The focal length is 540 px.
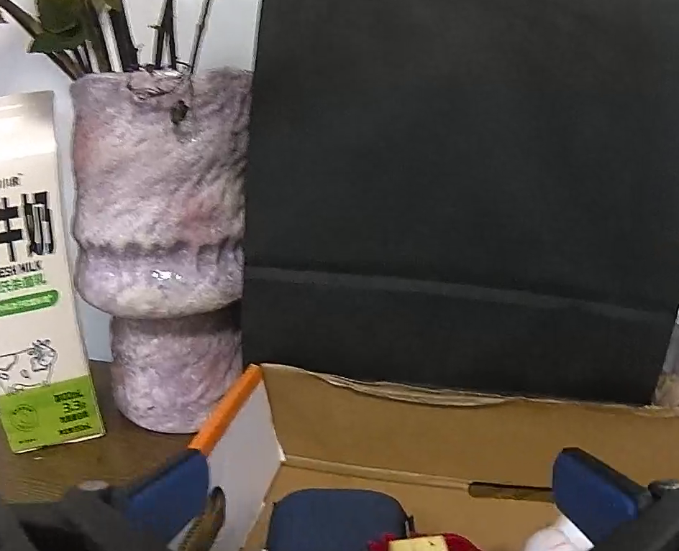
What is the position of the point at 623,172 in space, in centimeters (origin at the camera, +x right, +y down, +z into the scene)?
(14.5, -5.6, 24.7)

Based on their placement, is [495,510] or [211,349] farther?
[211,349]

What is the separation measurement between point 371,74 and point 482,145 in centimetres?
6.8

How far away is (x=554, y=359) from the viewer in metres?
0.283

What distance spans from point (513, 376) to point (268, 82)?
21.1 cm

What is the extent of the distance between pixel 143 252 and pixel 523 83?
0.225 meters

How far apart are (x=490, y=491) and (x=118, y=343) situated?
10.27 inches

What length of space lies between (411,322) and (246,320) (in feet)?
0.312

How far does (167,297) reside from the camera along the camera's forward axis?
30.2cm

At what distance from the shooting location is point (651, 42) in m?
0.223

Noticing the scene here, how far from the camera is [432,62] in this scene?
0.256 m

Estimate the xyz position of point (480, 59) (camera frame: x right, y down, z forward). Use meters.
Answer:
(0.069, -0.111, 0.250)

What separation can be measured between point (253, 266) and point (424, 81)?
137 millimetres

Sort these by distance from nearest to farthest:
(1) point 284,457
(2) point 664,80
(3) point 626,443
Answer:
(2) point 664,80
(3) point 626,443
(1) point 284,457

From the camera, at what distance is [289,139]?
0.279 meters

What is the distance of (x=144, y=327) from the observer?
32.7 cm

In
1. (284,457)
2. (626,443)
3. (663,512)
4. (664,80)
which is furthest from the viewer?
(284,457)

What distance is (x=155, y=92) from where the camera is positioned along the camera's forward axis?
0.866 feet

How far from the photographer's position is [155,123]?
10.85 inches

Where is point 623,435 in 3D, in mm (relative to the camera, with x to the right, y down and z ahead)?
(165, 92, 271)

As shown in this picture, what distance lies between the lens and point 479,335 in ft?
0.944

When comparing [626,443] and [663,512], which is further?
[626,443]

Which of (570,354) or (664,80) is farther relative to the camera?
(570,354)
